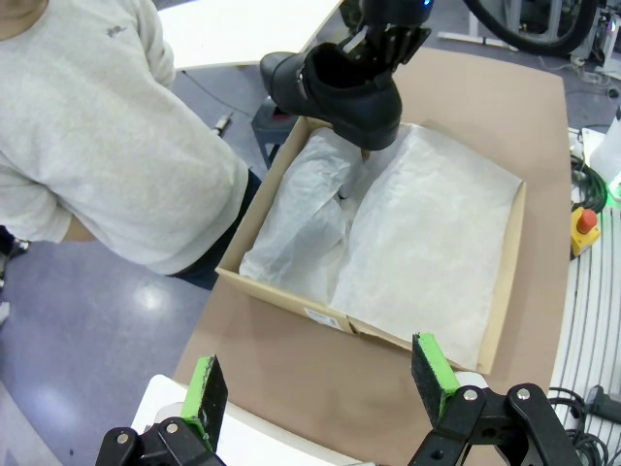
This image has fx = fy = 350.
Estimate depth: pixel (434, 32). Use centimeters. Around 214.1 cm.
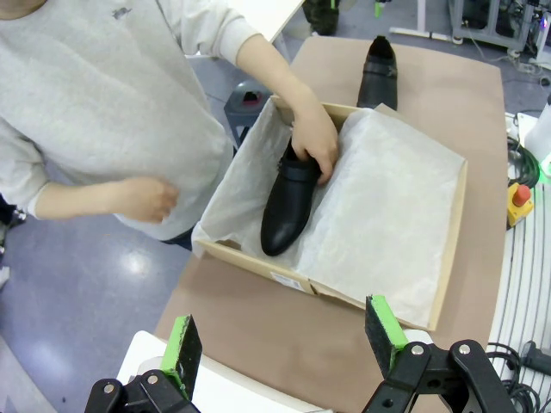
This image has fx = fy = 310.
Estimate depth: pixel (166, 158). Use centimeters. Around 59.1 cm.
